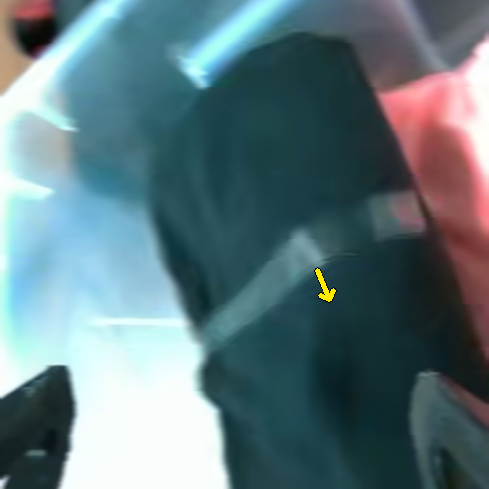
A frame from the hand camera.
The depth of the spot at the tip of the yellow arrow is 13.2 cm.
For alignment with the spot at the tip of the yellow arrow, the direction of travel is right.
